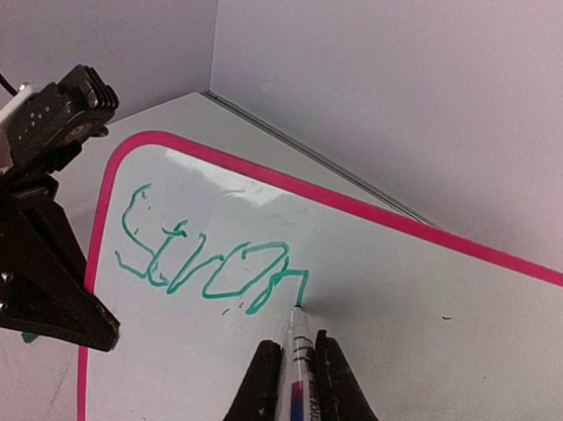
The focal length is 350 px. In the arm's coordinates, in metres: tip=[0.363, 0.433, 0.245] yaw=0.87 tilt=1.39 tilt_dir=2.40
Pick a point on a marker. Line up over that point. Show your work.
Marker: at (299, 388)
Going straight down, the gripper lands at: (303, 353)
Gap right in the image ≈ -0.006 m
Gap up in the image ≈ -0.018 m
Image right, in the arm's axes = (cos(yaw), sin(yaw)) = (cos(0.87), sin(0.87)) = (0.645, 0.764)
Image up, in the arm's axes = (-sin(yaw), cos(yaw)) = (-0.764, 0.645)
Move = gap right × image right + gap up × image up = -0.006 × (0.645, 0.764) + (-0.018) × (-0.764, 0.645) = (0.010, -0.016) m
Target = tip + move = (0.363, 0.433) + (0.010, -0.016) = (0.373, 0.417) m
Length of the move = √(0.010² + (-0.016)²) = 0.019 m
Lined up before moving (within 0.02 m)? 0.019 < 0.02, so yes
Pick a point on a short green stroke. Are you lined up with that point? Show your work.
Short green stroke: at (277, 270)
Going straight down, the gripper lands at: (303, 353)
Gap right in the image ≈ -0.005 m
Gap up in the image ≈ 0.049 m
Image right, in the arm's axes = (cos(yaw), sin(yaw)) = (cos(0.87), sin(0.87)) = (0.645, 0.764)
Image up, in the arm's axes = (-sin(yaw), cos(yaw)) = (-0.764, 0.645)
Move = gap right × image right + gap up × image up = -0.005 × (0.645, 0.764) + 0.049 × (-0.764, 0.645) = (-0.041, 0.028) m
Target = tip + move = (0.363, 0.433) + (-0.041, 0.028) = (0.322, 0.461) m
Length of the move = √((-0.041)² + 0.028²) = 0.050 m
Lined up (within 0.02 m)? 0.050 ≥ 0.02, so no
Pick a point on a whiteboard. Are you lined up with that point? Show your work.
Whiteboard: at (455, 329)
Going straight down, the gripper lands at: (303, 353)
Gap right in the image ≈ 0.079 m
Gap up in the image ≈ 0.026 m
Image right, in the arm's axes = (cos(yaw), sin(yaw)) = (cos(0.87), sin(0.87)) = (0.645, 0.764)
Image up, in the arm's axes = (-sin(yaw), cos(yaw)) = (-0.764, 0.645)
Move = gap right × image right + gap up × image up = 0.079 × (0.645, 0.764) + 0.026 × (-0.764, 0.645) = (0.031, 0.077) m
Target = tip + move = (0.363, 0.433) + (0.031, 0.077) = (0.394, 0.510) m
Length of the move = √(0.031² + 0.077²) = 0.083 m
Lined up (within 0.02 m)? 0.083 ≥ 0.02, so no
